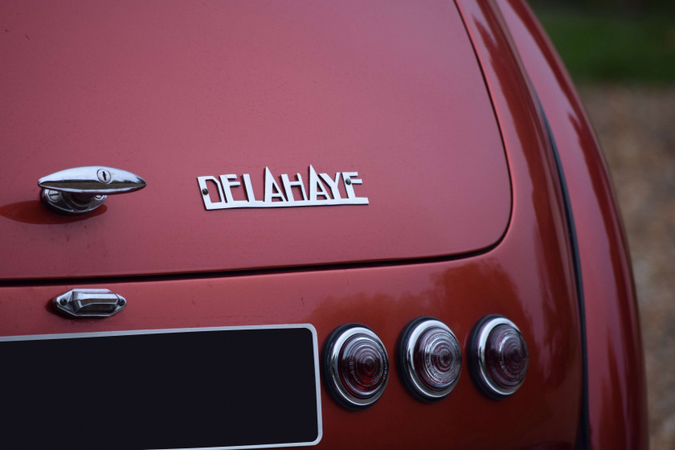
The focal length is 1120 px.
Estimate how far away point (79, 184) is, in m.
1.015
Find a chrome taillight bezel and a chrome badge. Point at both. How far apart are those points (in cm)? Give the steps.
Chrome taillight bezel: pixel (333, 367), depth ~ 107.8 cm
Chrome badge: pixel (279, 195), depth ~ 110.2 cm
Difference in the image plane ~ 17.5 cm
Depth difference = 110.2 - 107.8 = 2.4 cm
Distance = sqrt(difference in the image plane**2 + depth difference**2) = sqrt(17.5**2 + 2.4**2) = 17.7 cm
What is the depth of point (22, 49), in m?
1.103
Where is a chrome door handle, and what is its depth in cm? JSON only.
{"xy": [85, 187], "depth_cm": 101.5}
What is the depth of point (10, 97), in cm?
107.7
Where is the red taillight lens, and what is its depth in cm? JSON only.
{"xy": [355, 366], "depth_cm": 108.0}
